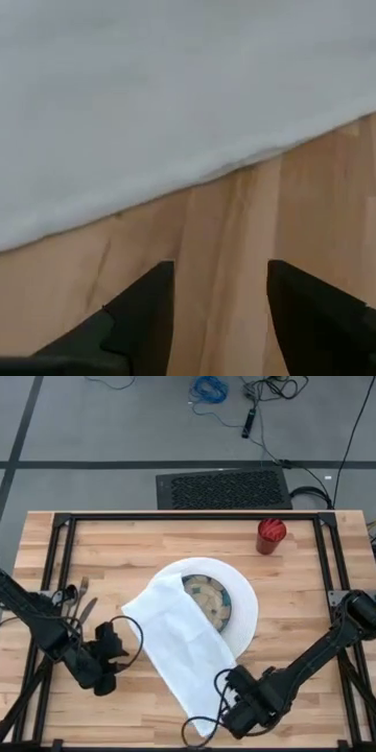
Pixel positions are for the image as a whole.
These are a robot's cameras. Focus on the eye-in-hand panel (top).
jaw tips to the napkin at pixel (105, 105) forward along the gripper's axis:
10.0 centimeters.
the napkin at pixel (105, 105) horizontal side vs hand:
Left.
